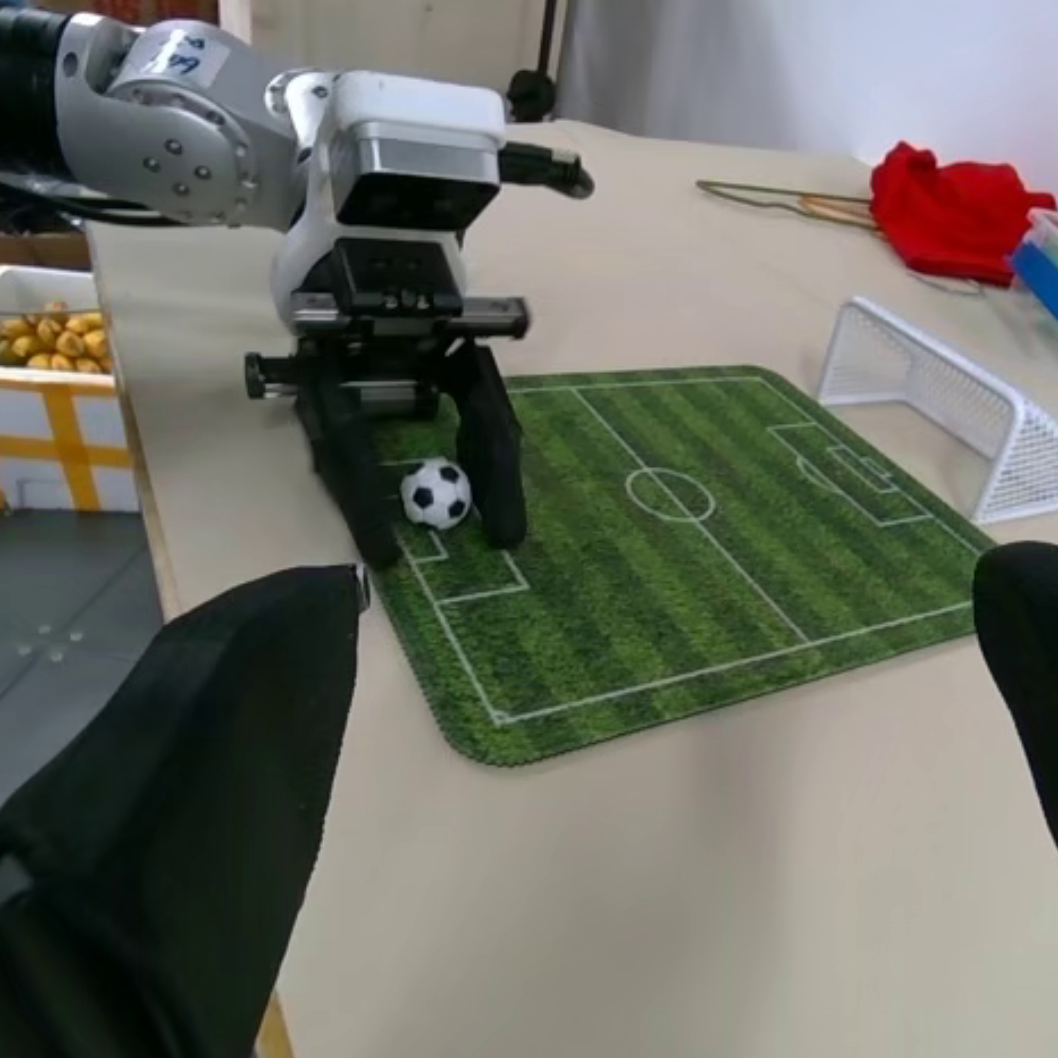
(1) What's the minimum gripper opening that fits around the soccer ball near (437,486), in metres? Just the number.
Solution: 0.022
